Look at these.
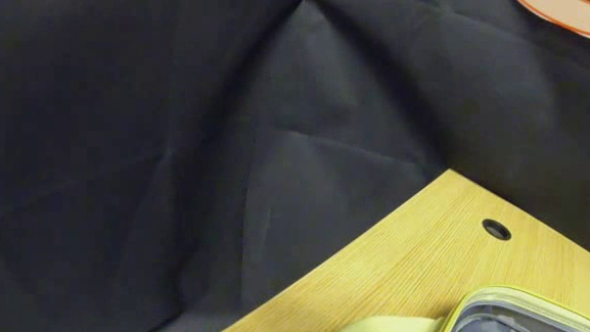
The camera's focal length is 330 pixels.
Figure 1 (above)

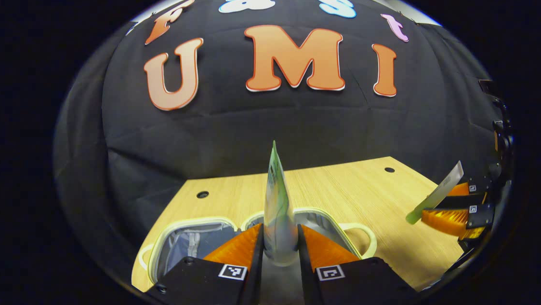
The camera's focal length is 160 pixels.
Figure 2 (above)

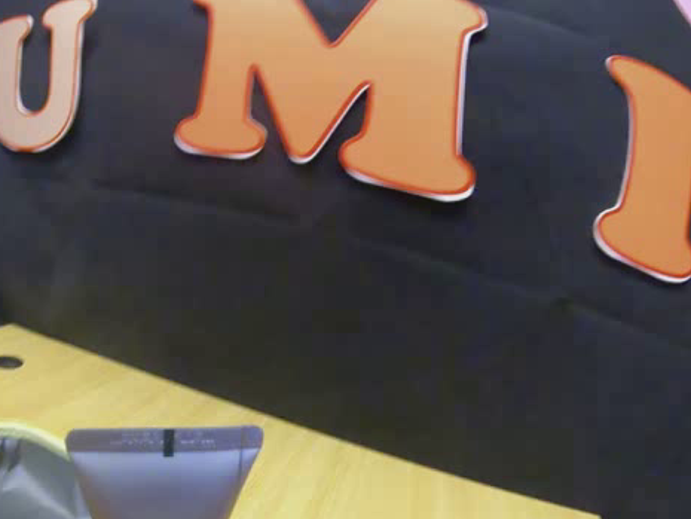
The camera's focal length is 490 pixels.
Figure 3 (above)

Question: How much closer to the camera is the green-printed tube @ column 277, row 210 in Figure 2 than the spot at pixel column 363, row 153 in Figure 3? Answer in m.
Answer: 0.440 m

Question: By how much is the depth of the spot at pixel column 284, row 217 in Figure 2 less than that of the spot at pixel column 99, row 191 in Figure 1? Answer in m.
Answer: 0.419 m

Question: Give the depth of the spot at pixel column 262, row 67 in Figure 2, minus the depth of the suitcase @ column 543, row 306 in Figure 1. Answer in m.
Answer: 0.236 m

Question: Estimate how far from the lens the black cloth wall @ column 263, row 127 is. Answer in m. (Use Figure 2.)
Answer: around 0.587 m

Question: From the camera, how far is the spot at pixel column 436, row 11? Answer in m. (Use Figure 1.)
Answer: around 0.511 m

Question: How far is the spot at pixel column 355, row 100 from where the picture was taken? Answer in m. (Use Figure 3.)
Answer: around 0.536 m

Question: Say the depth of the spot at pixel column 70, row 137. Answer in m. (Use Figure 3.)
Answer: around 0.609 m

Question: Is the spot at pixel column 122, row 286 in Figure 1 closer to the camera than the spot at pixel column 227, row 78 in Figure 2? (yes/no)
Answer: no

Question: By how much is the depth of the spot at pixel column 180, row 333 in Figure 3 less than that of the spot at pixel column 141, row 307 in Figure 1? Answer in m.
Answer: 0.133 m

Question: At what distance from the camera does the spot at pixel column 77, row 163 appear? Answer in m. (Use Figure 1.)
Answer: around 0.463 m

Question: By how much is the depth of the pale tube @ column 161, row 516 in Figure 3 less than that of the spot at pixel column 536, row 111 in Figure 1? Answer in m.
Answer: 0.381 m

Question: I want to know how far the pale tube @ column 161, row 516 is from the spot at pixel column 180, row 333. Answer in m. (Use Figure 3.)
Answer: around 0.576 m

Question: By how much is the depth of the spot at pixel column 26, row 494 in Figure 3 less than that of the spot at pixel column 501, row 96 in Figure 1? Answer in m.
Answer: 0.199 m

